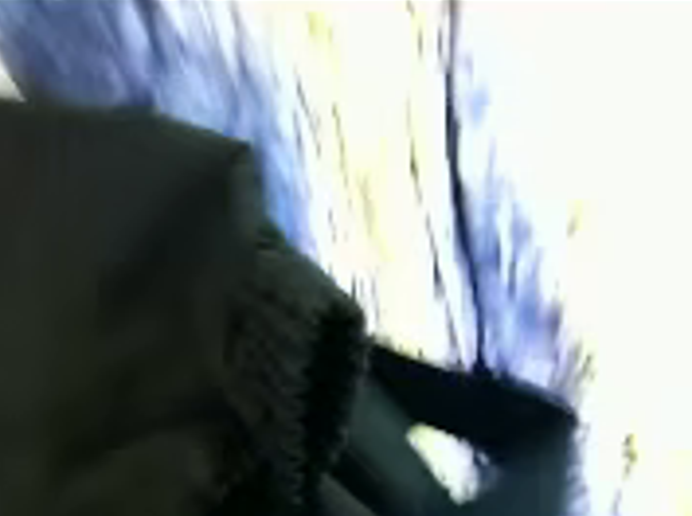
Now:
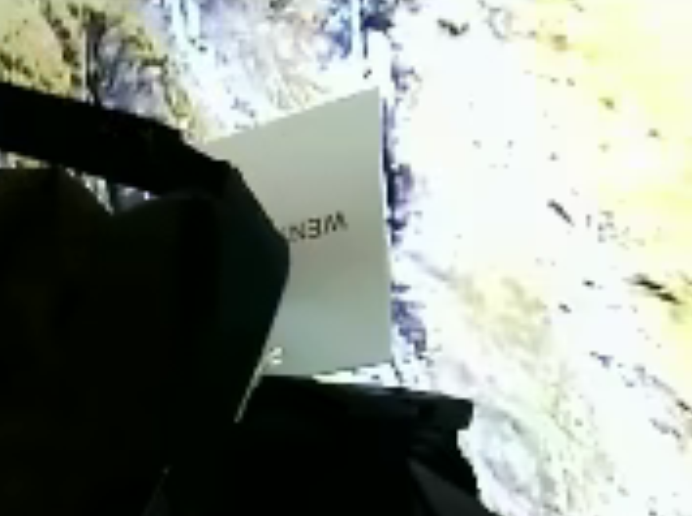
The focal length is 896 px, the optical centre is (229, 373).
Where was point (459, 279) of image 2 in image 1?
out of view
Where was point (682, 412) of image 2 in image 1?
out of view
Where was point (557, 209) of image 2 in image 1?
out of view
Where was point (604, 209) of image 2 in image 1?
out of view
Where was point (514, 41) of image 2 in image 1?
out of view
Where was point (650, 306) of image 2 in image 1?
out of view
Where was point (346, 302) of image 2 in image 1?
out of view
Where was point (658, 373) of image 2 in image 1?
out of view
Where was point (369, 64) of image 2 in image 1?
out of view
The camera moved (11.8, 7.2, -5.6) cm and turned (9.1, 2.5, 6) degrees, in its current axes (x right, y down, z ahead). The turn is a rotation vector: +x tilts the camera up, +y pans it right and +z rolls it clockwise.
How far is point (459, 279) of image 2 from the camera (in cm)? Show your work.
Same point in image 1: out of view, so can't triangulate
Estimated depth ≈ 30.2 cm
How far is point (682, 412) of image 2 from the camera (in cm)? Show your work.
Same point in image 1: out of view, so can't triangulate
Estimated depth ≈ 27.6 cm
